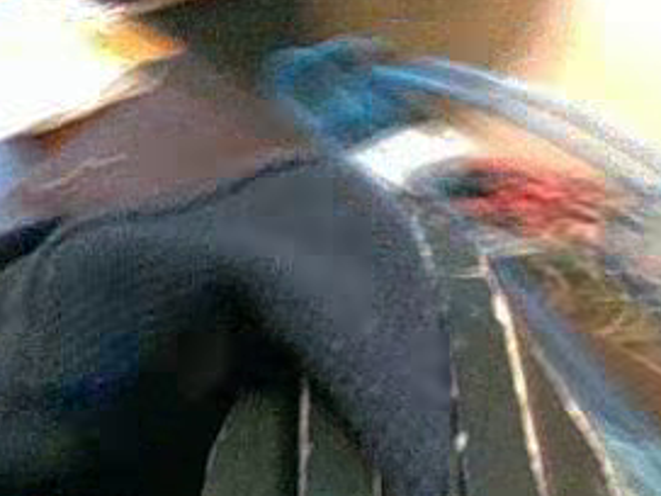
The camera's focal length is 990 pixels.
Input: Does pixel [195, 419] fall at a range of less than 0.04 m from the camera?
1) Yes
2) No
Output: 2
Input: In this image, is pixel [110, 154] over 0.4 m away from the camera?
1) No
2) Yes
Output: 2
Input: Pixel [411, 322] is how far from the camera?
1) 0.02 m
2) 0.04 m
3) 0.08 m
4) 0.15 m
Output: 3
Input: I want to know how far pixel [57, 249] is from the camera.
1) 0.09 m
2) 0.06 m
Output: 1
